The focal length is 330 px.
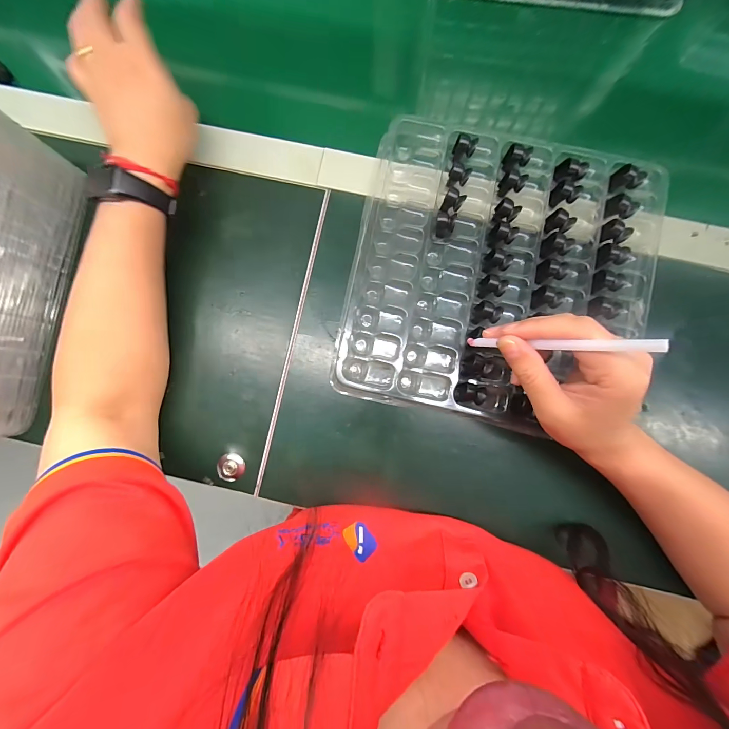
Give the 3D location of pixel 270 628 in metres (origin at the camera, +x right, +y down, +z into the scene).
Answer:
(-0.045, 0.125, 0.155)

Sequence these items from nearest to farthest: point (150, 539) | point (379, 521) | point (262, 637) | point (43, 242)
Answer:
point (262, 637), point (150, 539), point (379, 521), point (43, 242)

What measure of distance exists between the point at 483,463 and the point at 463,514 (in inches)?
1.92

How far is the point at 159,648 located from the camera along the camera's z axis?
0.14 meters

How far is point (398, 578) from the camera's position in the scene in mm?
212

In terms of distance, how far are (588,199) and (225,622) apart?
1.360ft

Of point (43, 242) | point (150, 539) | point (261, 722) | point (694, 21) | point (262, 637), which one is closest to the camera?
point (261, 722)

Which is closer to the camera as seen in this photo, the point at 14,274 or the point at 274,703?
the point at 274,703

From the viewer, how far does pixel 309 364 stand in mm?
310

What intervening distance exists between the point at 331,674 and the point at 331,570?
0.210 feet

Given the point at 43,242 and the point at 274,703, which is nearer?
the point at 274,703

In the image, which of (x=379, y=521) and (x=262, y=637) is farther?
(x=379, y=521)

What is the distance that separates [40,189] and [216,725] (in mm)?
399

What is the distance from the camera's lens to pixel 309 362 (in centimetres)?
31.0

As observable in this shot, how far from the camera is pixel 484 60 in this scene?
422 millimetres

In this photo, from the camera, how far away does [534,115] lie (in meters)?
0.48

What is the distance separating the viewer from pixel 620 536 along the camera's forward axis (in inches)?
11.27

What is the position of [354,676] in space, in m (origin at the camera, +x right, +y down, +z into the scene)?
(-0.004, 0.129, 0.136)

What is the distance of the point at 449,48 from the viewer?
0.42 meters

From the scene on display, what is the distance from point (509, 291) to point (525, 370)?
113 mm

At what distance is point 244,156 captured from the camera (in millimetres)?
317

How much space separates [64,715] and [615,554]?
37.5 cm

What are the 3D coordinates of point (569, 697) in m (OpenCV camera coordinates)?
(0.094, 0.154, 0.151)
